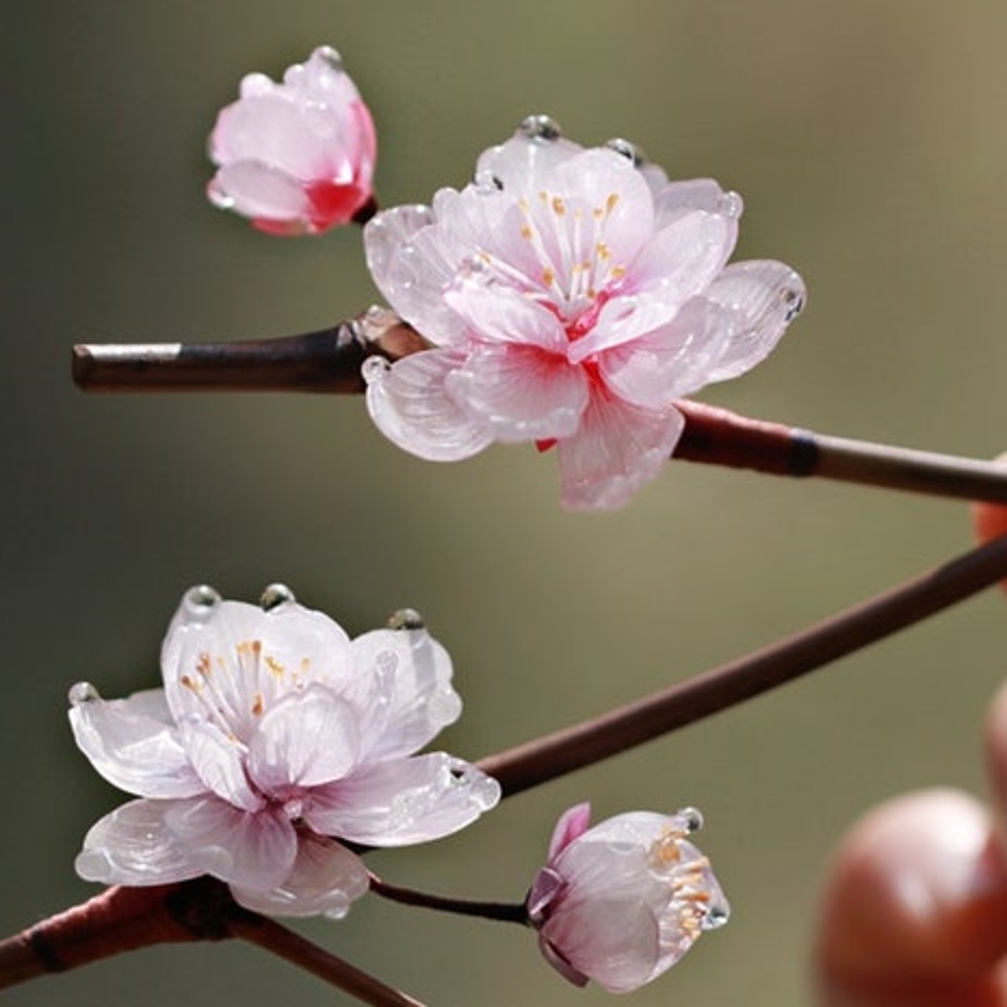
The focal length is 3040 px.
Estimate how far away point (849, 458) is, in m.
0.241
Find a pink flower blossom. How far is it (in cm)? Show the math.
Position in the image: (568, 312)
Opposite edges: (369, 360), (802, 282)
Size in pixels = √((802 − 369)² + (360 − 282)²) = 440 px
Actual size ≈ 3.6 cm
Depth = focal length × actual size / size in pixels = 3040 × 3.6 / 440 = 24.9 cm
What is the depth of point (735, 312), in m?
0.247
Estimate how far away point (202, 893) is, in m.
0.244
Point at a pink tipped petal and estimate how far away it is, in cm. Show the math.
Position in the image: (403, 800)
Opposite edges: (308, 815), (499, 787)
Size in pixels = √((499 − 308)² + (815 − 787)²) = 193 px
Actual size ≈ 1.5 cm
Depth = focal length × actual size / size in pixels = 3040 × 1.5 / 193 = 23.6 cm
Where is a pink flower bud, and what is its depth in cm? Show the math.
Position in the image: (624, 897)
Opposite edges: (542, 945), (700, 852)
Size in pixels = √((700 − 542)² + (945 − 852)²) = 183 px
Actual size ≈ 1.5 cm
Depth = focal length × actual size / size in pixels = 3040 × 1.5 / 183 = 24.9 cm
